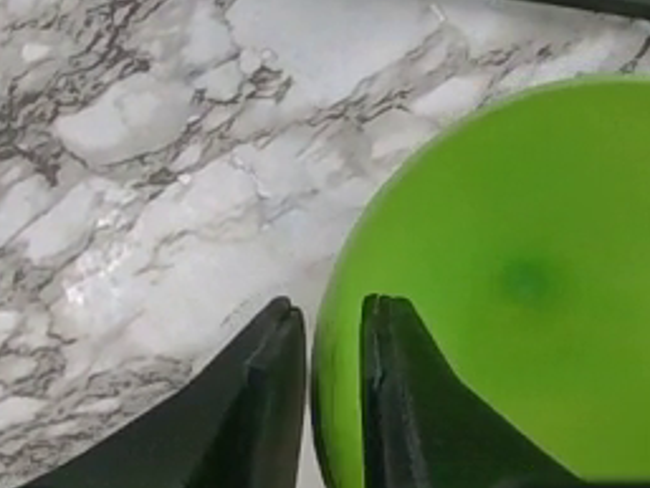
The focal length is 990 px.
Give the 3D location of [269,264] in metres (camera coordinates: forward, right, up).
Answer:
(0.294, -0.016, -0.006)

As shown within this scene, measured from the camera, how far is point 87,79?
0.954 ft

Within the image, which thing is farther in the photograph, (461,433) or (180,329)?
(180,329)

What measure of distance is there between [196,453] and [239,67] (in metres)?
0.22

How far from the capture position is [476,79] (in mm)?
295

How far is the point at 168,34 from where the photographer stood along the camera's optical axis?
0.29 m

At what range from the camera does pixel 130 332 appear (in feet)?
0.96

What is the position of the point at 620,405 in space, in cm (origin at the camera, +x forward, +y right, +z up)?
(17.3, 5.2, -2.8)

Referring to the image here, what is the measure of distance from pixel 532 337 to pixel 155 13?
165 millimetres

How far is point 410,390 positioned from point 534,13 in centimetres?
21.6

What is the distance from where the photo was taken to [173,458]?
87 millimetres

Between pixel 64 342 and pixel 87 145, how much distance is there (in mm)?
57

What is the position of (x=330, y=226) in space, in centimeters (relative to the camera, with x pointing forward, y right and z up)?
(29.5, 0.2, 0.5)

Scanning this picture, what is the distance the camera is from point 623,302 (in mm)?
176

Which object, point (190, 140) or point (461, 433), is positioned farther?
point (190, 140)

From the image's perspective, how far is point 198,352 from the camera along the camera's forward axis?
0.29 meters

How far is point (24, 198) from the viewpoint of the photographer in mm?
291

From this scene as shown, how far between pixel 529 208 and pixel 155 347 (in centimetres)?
15.3

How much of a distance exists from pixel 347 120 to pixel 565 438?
0.477 ft

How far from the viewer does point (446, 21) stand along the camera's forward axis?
11.58 inches
